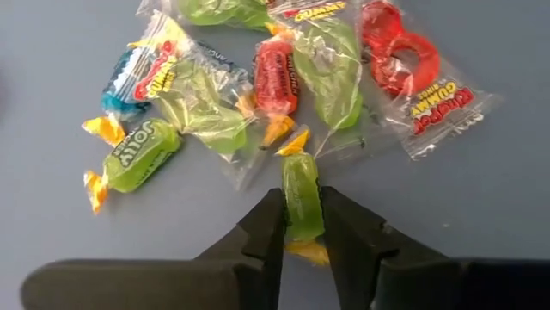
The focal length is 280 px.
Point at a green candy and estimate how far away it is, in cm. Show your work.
Position in the image: (151, 143)
Edge pixels: (108, 184), (169, 125)
Apparent span = √((169 − 108)² + (184 − 125)²) = 85 px
Physical span ≈ 3.4 cm
Depth = focal length × physical span ÷ apparent span = 280 × 3.4 ÷ 85 = 11.2 cm
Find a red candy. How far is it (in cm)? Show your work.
Position in the image: (276, 78)
Edge pixels: (254, 79), (295, 75)
Apparent span = √((295 − 254)² + (79 − 75)²) = 41 px
Physical span ≈ 1.7 cm
Depth = focal length × physical span ÷ apparent span = 280 × 1.7 ÷ 41 = 11.6 cm
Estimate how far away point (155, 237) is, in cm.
10.8
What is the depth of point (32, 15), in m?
0.14
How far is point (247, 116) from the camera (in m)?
0.11
